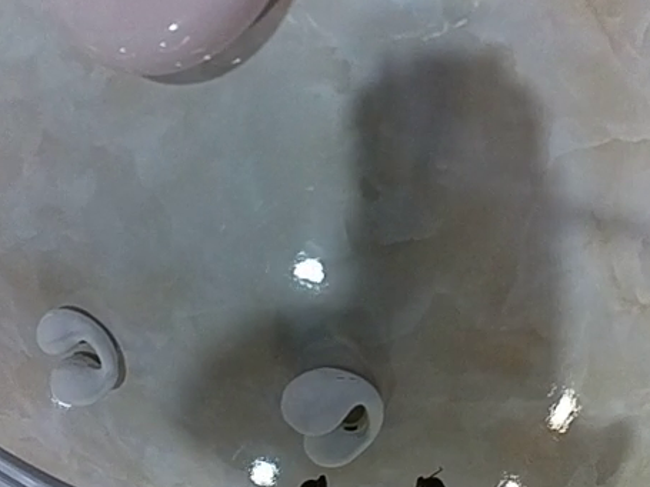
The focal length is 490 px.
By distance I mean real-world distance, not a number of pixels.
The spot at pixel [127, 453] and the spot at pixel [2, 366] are 5.6 centimeters apart.
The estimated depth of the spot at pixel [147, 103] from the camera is 10.0 centimeters.
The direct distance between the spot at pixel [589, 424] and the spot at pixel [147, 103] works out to 13.3 centimeters.
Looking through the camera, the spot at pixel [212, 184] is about 10.4 centimeters away.
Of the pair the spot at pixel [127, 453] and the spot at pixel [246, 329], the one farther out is the spot at pixel [127, 453].
